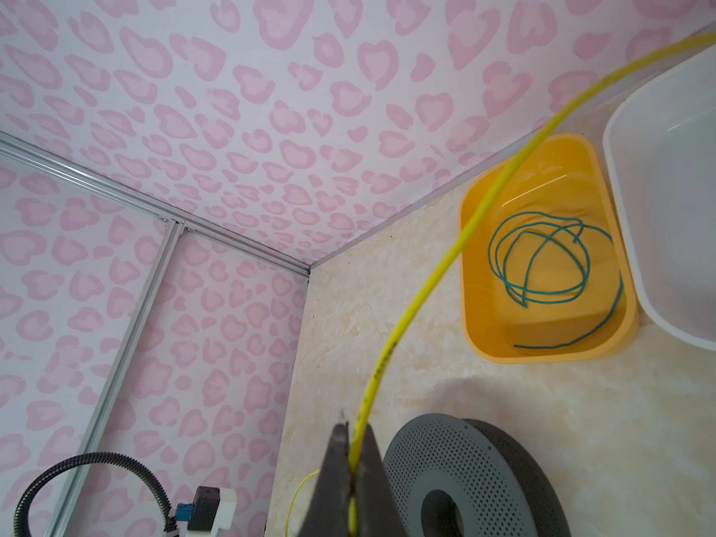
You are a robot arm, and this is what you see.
1. At what distance from the camera does the point at (71, 407) appear?
60.4 centimetres
2. distance from camera to the point at (91, 241)?
68.8 centimetres
3. How far does the camera sit from the point at (92, 340)?
65.0 centimetres
4. The point at (254, 401) nearer to the lens than the point at (480, 267)? (Y/N)
N
